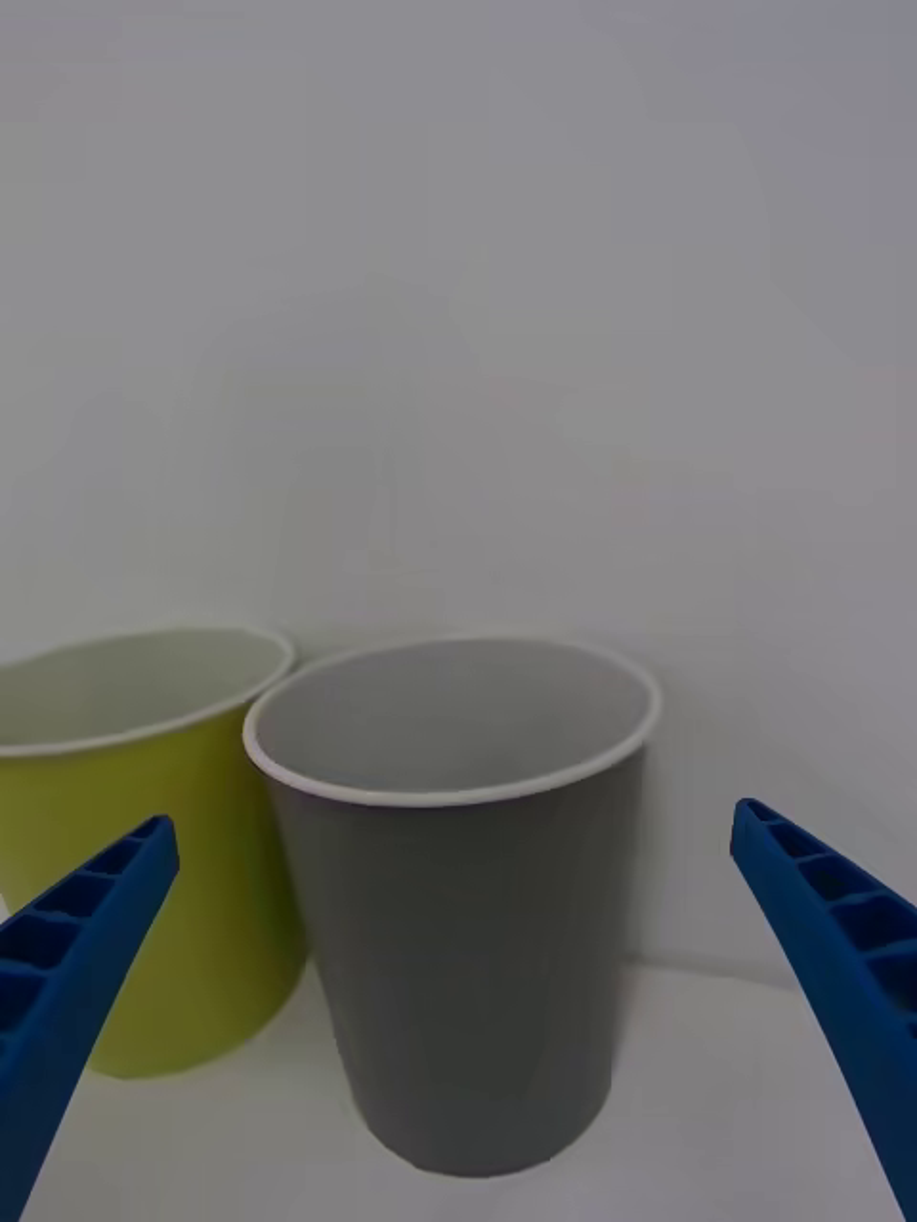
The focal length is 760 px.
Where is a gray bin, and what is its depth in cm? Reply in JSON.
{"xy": [459, 863], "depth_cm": 30.2}
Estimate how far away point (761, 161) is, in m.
0.36
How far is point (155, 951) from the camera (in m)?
0.42
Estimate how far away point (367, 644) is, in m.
0.51
